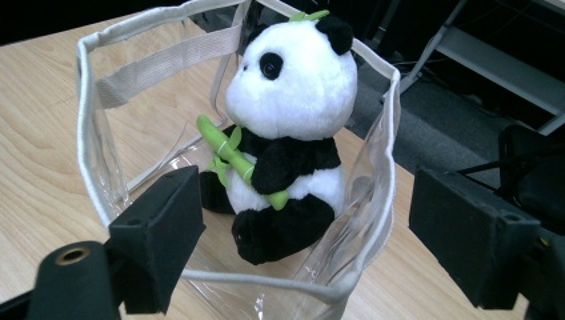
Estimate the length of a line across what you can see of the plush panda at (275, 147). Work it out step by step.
Actual size ≈ 20.4 cm
Edges: (262, 261), (291, 22)
Size in the image = √((291 − 262)² + (261 − 22)²) = 241 px
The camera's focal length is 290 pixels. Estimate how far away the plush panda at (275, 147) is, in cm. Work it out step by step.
Depth = focal length × actual size ÷ size in the image = 290 × 20.4 ÷ 241 = 24.5 cm
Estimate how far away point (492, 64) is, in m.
1.58
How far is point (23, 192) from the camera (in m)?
0.31
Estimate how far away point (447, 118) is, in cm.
171.7
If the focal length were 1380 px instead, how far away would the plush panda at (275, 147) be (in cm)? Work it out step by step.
Depth = focal length × actual size ÷ size in the image = 1380 × 20.4 ÷ 241 = 116.8 cm
